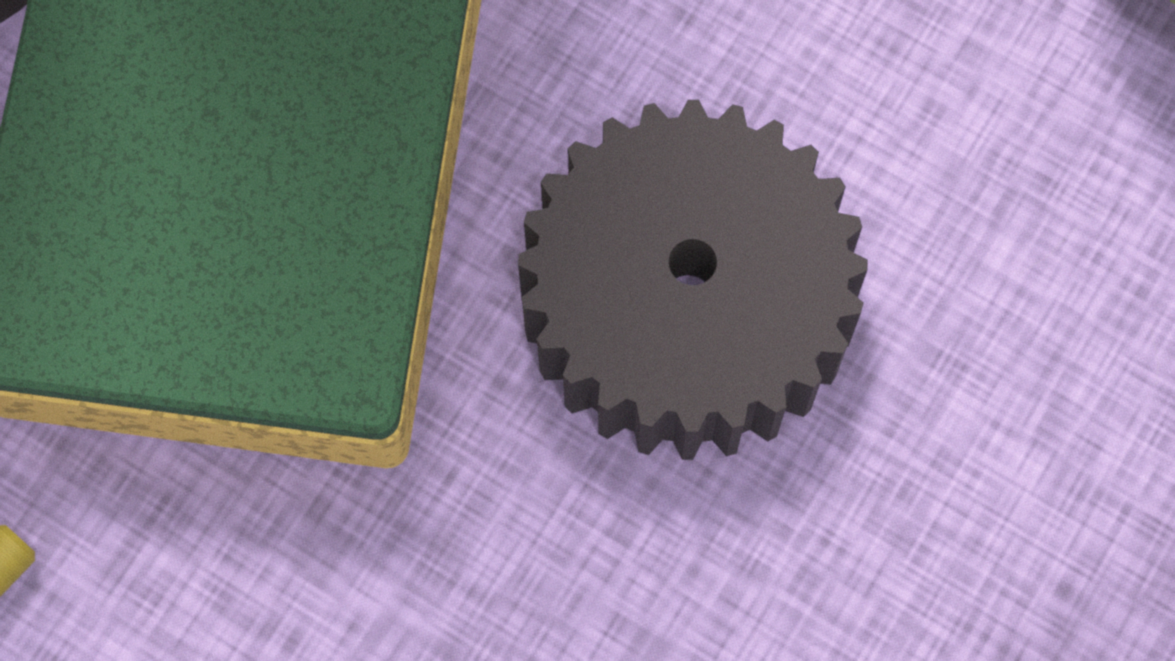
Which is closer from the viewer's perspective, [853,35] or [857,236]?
[857,236]

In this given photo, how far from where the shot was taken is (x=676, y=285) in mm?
369

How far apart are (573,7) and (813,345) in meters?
0.076

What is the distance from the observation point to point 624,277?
1.212 feet

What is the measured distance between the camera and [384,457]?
37.1cm

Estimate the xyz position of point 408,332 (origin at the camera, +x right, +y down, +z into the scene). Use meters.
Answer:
(-0.027, 0.000, 0.360)

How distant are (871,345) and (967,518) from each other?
3.2 cm

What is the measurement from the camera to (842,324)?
372mm

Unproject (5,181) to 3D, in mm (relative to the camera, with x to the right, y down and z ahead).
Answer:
(-89, -23, 367)

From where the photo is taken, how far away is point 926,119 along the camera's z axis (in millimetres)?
397

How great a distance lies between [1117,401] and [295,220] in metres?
0.133

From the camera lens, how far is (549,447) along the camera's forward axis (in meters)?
0.381

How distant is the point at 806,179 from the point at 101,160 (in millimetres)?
108

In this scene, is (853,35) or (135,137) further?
(853,35)

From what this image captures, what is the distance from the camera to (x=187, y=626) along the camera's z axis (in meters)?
0.373

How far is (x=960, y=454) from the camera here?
38.1 centimetres

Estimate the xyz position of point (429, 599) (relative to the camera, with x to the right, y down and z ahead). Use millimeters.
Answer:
(-25, 42, 374)

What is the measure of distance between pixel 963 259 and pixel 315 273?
4.15 inches

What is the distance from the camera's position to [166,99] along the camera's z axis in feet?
1.215

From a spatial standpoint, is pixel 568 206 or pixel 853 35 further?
pixel 853 35

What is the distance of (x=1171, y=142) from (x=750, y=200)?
7.5 centimetres
